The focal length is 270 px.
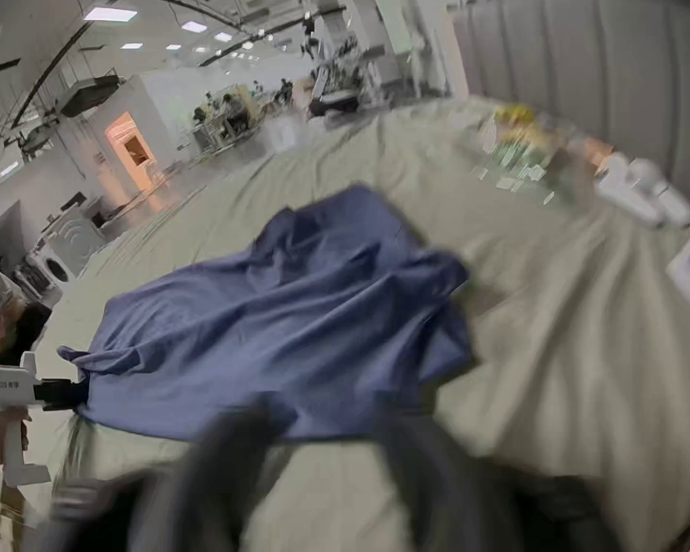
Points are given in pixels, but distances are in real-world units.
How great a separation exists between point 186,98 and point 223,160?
361.1 cm

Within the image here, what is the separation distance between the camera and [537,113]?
1.688ft

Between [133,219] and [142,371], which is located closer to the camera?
[142,371]

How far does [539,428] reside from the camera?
6.11 inches

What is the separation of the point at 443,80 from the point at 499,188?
3.471 meters

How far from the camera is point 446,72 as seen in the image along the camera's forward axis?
8.309ft

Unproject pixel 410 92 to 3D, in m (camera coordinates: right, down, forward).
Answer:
(1.046, -2.790, 3.436)

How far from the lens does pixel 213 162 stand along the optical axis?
4.296 meters

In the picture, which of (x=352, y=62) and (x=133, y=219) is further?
(x=133, y=219)

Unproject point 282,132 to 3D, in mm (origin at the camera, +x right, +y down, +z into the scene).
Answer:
(-983, -2346, 3909)

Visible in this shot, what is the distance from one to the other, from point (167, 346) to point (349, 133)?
0.824 meters

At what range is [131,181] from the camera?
5.756m

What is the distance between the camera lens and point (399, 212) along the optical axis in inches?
16.17

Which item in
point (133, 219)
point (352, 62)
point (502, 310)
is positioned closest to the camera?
point (502, 310)

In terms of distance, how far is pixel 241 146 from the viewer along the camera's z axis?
437.3cm

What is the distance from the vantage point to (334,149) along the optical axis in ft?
2.453

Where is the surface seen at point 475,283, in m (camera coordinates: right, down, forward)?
(0.144, 0.008, 0.277)

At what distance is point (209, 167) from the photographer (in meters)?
4.138

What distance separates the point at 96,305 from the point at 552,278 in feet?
3.478

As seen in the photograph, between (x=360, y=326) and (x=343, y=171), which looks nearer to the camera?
(x=360, y=326)

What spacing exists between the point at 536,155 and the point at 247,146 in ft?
15.392

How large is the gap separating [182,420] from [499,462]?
0.322 metres

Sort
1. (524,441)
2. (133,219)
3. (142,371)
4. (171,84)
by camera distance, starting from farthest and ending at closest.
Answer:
(171,84) > (133,219) > (142,371) > (524,441)
